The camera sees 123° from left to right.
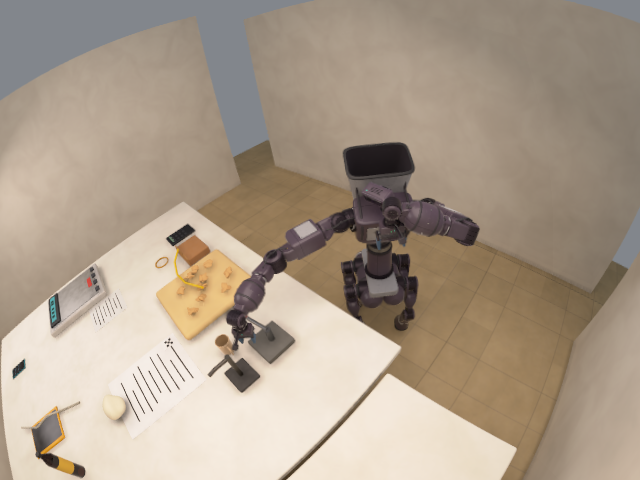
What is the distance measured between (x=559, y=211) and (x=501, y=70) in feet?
4.21

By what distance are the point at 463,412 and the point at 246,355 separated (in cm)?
149.1

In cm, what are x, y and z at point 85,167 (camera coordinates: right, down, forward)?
(-271.4, -83.9, 261.8)

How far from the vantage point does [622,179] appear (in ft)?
4.60

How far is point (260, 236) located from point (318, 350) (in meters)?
2.17

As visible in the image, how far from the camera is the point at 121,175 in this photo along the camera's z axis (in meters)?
3.01

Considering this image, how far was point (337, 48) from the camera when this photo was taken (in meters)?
2.65

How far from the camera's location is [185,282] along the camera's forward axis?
1.78m

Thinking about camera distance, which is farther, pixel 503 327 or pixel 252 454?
pixel 503 327

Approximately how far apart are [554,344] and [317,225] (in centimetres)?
217.5

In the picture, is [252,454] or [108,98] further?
[108,98]

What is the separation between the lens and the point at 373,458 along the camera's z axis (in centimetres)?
96.1

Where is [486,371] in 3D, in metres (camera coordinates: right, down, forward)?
(1.231, 0.973, 1.810)

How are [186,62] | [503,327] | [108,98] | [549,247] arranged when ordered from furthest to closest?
[186,62]
[108,98]
[549,247]
[503,327]

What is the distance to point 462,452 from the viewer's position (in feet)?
2.96

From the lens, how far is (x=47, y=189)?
2326 millimetres

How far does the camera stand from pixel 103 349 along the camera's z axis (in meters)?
1.49

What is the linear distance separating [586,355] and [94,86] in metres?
5.12

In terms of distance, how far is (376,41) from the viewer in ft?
7.62

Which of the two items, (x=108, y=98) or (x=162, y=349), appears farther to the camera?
(x=108, y=98)

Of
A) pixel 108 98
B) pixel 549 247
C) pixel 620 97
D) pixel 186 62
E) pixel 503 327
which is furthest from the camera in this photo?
pixel 186 62

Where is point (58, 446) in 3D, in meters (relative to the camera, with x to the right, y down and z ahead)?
(-1.528, 1.206, 0.939)

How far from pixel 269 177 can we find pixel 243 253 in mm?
2666
